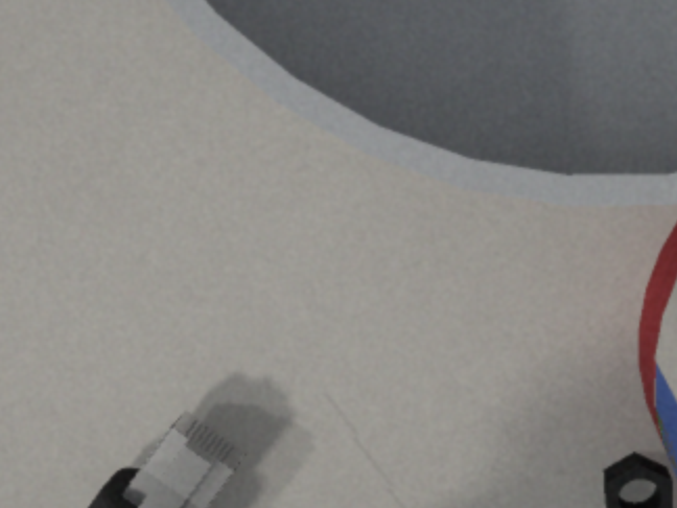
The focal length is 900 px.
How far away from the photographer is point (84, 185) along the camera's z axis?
0.141m

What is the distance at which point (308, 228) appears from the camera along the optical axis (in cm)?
13.6

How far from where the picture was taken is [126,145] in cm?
13.8

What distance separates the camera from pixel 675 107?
0.101 m

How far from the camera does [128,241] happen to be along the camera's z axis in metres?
0.141

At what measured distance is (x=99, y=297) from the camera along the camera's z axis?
14.4 centimetres

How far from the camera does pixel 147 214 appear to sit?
0.460ft
